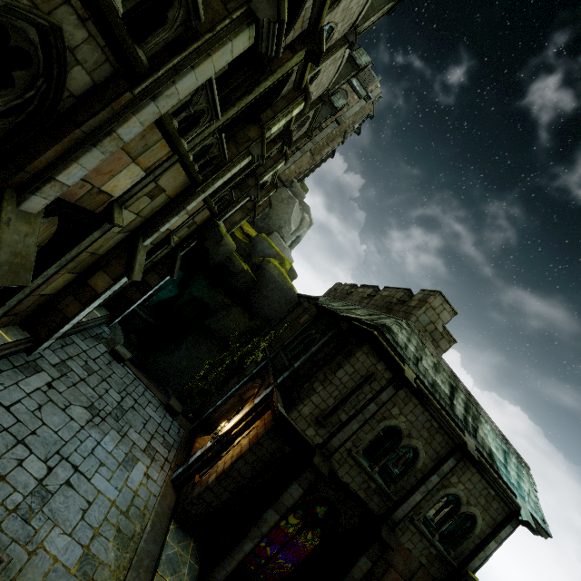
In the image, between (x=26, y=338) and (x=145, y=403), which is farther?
(x=145, y=403)

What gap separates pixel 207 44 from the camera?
5.20 meters

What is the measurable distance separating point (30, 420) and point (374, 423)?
36.3 feet

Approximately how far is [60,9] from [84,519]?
11111 millimetres

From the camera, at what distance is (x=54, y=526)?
24.0ft

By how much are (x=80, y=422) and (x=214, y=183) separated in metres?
9.85

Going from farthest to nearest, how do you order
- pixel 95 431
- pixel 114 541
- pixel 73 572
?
pixel 95 431, pixel 114 541, pixel 73 572

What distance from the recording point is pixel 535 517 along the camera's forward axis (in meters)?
12.3

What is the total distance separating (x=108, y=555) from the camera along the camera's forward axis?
7.87 m

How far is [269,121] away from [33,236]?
8.83 metres

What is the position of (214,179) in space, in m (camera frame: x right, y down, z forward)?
(-2.90, -4.25, 11.11)

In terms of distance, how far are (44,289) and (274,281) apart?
50.4 feet

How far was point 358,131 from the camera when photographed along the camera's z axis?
3841 centimetres

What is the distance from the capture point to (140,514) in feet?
31.2

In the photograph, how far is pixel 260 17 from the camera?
17.1 ft

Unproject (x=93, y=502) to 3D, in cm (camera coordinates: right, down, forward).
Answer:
(-581, 624, 855)

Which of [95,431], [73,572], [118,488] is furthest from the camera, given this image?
[95,431]

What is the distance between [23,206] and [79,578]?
8596 mm

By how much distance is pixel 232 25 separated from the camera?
527cm

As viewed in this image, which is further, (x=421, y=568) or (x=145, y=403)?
(x=145, y=403)

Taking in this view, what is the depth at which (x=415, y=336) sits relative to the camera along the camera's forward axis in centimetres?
1178

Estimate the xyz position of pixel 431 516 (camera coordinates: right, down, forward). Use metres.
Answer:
(7.62, 12.23, 15.68)

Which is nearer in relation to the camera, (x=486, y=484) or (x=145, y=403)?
(x=486, y=484)
